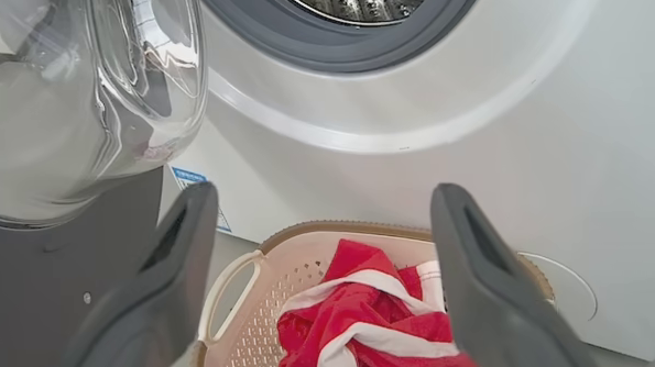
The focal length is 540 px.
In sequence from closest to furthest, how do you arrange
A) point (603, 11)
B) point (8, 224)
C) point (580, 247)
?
point (8, 224)
point (603, 11)
point (580, 247)

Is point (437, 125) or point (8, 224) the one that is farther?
point (437, 125)

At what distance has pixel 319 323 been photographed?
0.425 m

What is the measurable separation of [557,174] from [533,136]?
3.9 cm

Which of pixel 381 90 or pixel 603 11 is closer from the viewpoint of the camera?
pixel 603 11

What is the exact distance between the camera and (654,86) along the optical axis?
0.353 metres

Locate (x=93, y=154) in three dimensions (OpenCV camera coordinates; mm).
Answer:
(-133, -16, 300)

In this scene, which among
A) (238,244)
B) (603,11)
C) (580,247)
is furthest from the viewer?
(238,244)

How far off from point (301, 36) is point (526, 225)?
0.271 m

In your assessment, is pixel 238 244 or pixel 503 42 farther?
pixel 238 244

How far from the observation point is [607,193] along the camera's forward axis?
0.422 meters

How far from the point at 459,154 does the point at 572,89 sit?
11.2 cm

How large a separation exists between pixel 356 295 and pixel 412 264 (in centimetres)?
9.0

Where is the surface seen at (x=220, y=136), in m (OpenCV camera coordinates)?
(-0.126, -0.055, 0.631)

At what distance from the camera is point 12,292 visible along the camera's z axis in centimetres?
27.9

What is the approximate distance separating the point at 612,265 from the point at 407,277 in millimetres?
184

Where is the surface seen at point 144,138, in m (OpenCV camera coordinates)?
(-0.112, -0.027, 0.327)

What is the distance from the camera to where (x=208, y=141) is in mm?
646

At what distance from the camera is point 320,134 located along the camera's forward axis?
1.818ft

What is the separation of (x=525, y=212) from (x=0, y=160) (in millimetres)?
397

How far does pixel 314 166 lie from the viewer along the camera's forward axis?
576 millimetres

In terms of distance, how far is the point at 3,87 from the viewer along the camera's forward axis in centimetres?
25.0

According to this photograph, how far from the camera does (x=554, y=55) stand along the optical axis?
376mm
